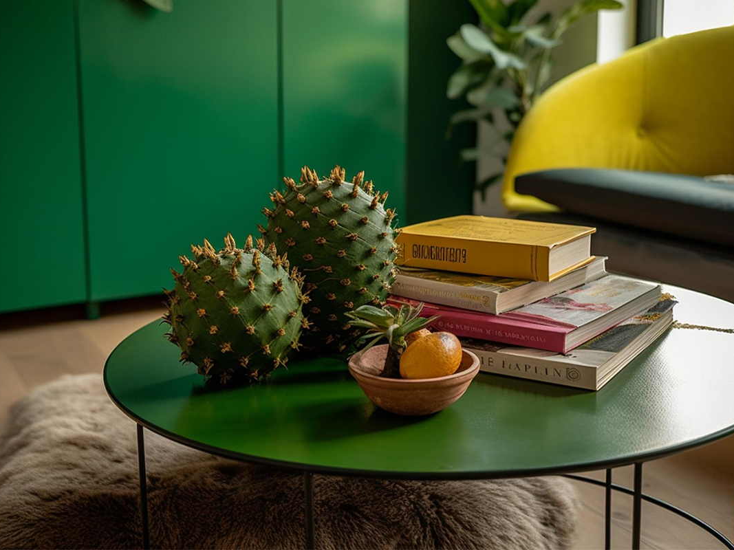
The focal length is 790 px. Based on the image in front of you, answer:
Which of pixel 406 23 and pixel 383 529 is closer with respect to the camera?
pixel 383 529

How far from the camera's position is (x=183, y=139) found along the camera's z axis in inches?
102

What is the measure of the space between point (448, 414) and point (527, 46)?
9.62ft

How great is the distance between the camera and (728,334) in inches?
39.7

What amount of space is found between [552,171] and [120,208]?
1.34 metres

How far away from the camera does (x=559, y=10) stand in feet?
10.9

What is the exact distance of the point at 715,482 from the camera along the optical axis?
4.49ft

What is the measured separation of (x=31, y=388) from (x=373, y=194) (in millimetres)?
1263

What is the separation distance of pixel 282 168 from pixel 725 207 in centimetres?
158

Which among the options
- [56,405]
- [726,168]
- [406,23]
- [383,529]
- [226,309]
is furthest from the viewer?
[406,23]

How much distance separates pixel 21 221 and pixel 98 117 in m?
0.39

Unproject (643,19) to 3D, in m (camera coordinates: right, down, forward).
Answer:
(1.12, -1.04, 3.18)

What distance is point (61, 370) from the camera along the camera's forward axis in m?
2.03

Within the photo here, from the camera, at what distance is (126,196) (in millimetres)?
2524

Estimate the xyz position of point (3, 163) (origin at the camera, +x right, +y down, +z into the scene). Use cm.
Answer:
(-106, -32, 231)

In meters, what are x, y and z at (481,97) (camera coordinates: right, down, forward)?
(0.44, -0.67, 2.98)

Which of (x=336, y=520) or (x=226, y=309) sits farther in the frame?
(x=336, y=520)

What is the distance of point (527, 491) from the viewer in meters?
1.22

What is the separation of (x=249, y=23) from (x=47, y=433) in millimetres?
1662

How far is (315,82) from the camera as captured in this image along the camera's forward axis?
9.29 ft

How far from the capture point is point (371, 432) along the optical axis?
0.73m

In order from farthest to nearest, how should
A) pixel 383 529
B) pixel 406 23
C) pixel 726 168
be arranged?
pixel 406 23
pixel 726 168
pixel 383 529
